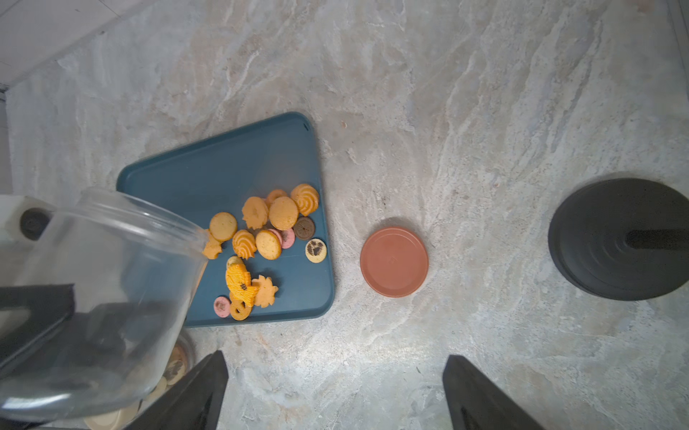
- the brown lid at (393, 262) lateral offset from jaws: Right by 71mm
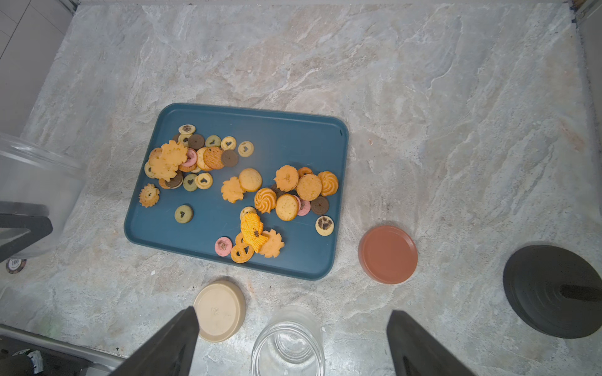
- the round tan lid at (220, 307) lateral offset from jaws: Left by 114mm
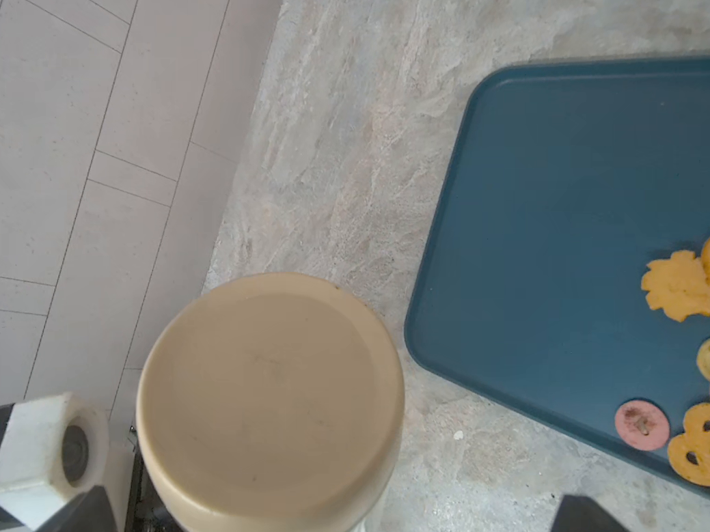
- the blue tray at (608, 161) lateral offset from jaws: Right by 217mm
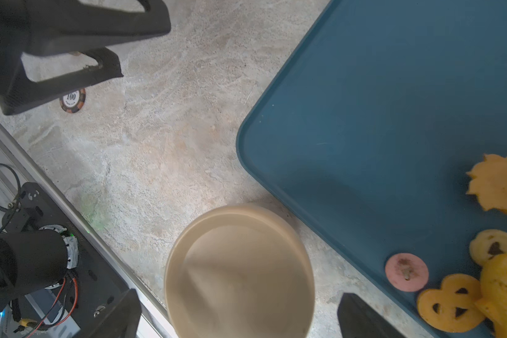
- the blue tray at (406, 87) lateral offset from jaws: Right by 152mm
